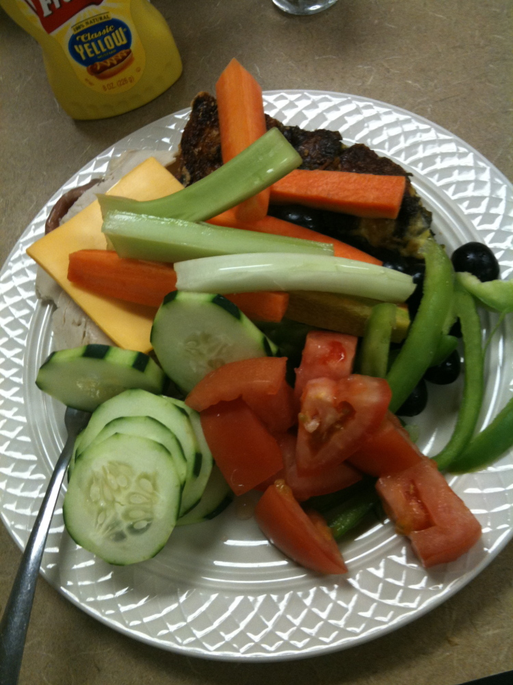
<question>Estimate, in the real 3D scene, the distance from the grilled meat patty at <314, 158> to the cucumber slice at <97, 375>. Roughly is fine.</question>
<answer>14 cm.</answer>
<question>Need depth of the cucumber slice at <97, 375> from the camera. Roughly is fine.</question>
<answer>30 cm.</answer>
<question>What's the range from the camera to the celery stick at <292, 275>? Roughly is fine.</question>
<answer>29 cm.</answer>
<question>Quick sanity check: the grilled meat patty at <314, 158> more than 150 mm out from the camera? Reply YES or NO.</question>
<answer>YES.</answer>
